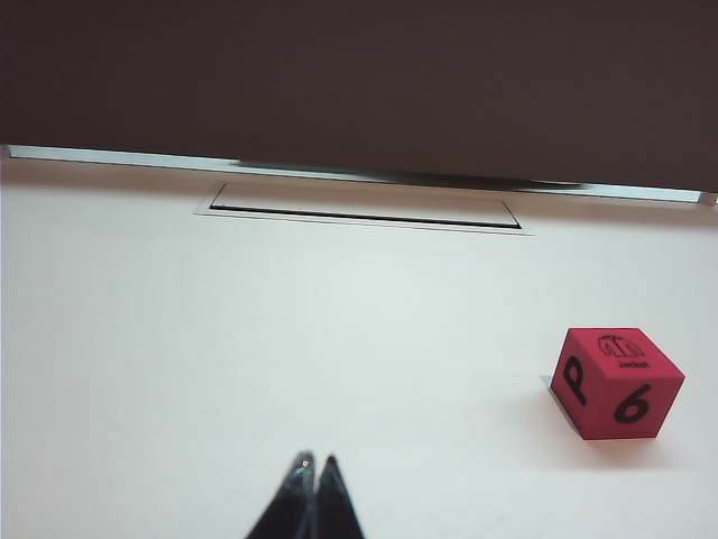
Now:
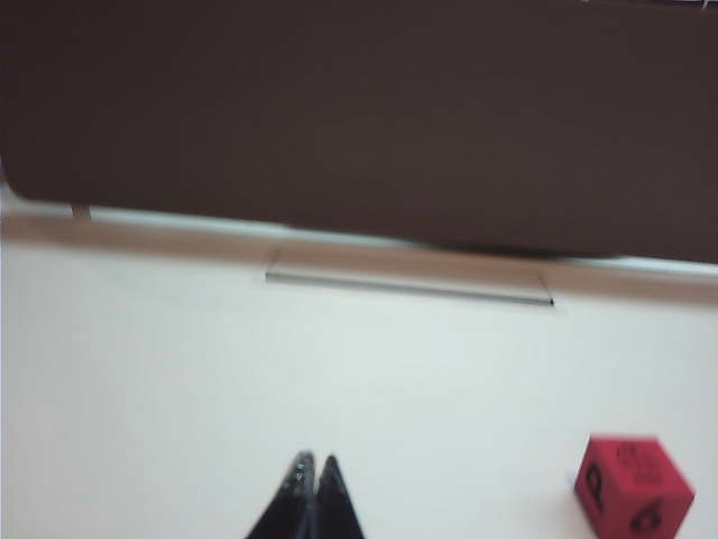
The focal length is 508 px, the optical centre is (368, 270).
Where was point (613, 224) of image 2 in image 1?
[577, 146]
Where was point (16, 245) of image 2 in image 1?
out of view
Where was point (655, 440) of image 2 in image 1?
[638, 329]
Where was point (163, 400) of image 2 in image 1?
[89, 321]
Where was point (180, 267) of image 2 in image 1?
[112, 197]
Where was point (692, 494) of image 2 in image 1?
[682, 377]
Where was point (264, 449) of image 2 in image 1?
[208, 365]
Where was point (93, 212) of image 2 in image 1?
[14, 147]
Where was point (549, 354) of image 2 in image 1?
[517, 270]
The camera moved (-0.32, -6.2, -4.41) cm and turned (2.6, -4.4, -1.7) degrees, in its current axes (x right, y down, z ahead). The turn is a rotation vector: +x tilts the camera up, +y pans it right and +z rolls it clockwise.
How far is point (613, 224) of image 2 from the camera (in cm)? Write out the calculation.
In image 1: (577, 146)
Lens distortion: small
Without the rotation = (577, 146) rotated by (-2.6, 4.4, 1.7) degrees = (625, 173)
Disparity in y = 173 - 224 = -51 px
Pixels from centre = 173 - 270 = -97 px
Depth = (focal length × move down - pixels from centre × move ahead) / disparity = (508 × (-6.2) - (-97) × (-4.41)) / (-51) = (-3149.6 - 427.77) / (-51) = -3577.37 / (-51) = 70.1 cm
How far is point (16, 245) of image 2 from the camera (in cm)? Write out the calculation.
In image 1: out of view, so can't triangulate
Estimated depth ≈ 69.7 cm
